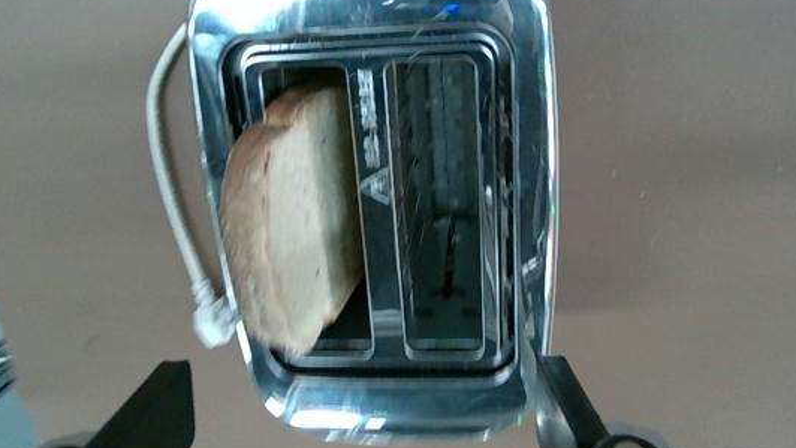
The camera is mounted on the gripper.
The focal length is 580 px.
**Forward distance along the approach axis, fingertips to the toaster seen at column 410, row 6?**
6.8cm

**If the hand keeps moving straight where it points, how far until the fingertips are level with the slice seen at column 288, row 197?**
6.9cm

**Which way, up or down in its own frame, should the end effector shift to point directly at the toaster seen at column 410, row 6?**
up

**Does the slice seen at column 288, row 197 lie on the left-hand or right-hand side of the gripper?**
left

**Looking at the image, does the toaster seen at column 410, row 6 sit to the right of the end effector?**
yes

